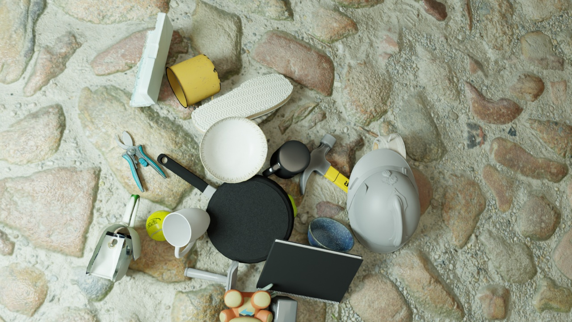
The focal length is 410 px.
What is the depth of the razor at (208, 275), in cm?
90.2
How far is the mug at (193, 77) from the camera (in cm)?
95.9
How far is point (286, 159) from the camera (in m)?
0.938
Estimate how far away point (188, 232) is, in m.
0.835
